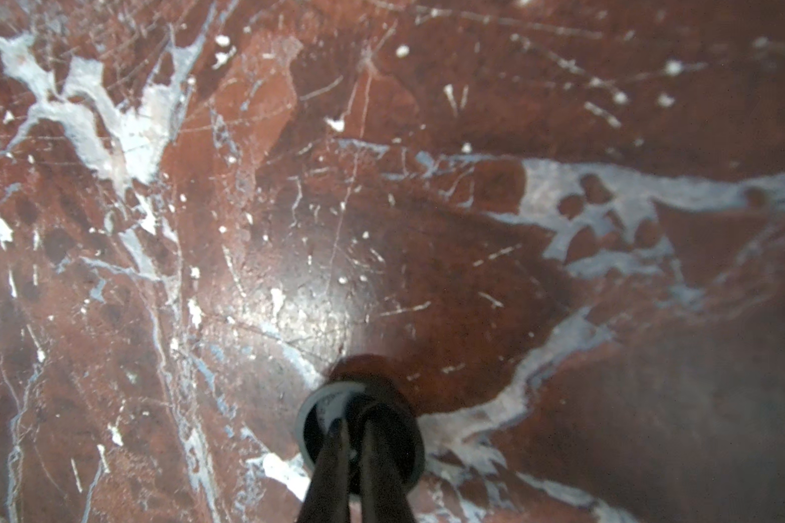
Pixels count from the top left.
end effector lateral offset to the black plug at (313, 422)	1.2 cm left
